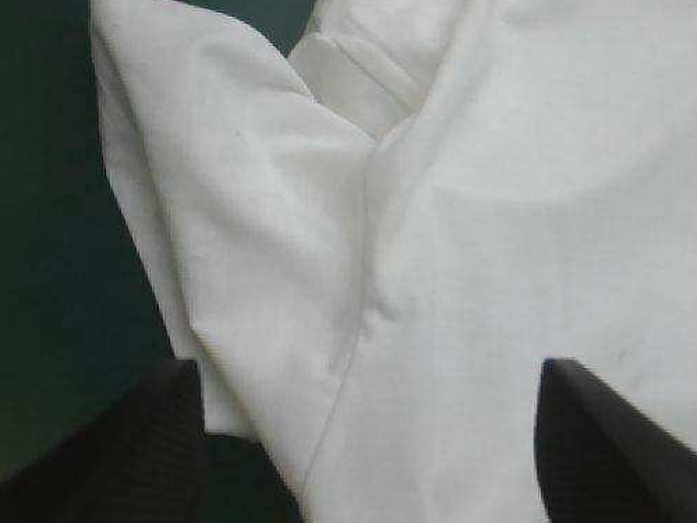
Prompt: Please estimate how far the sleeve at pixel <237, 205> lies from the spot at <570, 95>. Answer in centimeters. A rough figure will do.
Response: It comes to 15 centimeters.

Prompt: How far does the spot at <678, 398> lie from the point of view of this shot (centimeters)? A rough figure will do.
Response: Looks like 27 centimeters.

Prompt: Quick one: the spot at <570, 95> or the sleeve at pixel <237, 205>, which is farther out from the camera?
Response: My answer is the spot at <570, 95>.

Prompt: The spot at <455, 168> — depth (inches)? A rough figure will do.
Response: Close to 11 inches.

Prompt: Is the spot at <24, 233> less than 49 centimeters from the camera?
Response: yes

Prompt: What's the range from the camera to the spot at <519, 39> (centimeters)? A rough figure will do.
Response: It's about 29 centimeters away.

